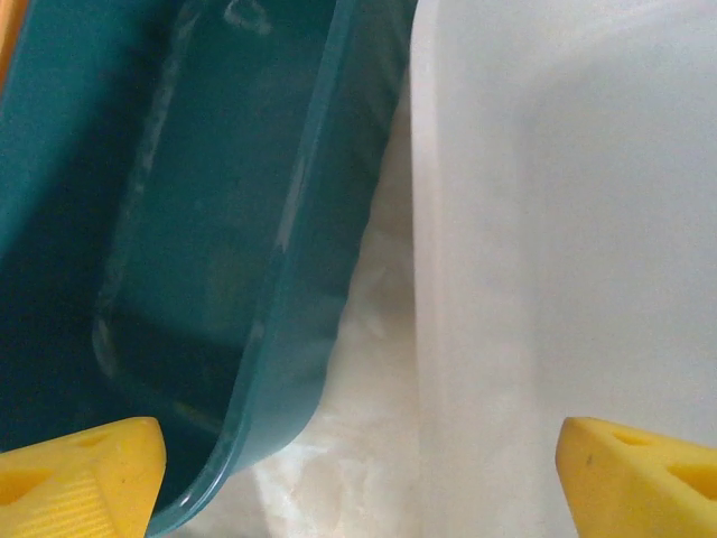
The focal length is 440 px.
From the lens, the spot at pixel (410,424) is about 15.3 cm away.
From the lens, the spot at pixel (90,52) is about 20.7 cm away.
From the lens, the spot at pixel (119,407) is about 19.4 cm away.
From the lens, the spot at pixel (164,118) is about 23.3 cm away.
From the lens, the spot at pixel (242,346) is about 18.9 cm away.
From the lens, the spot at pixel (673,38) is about 13.5 cm away.
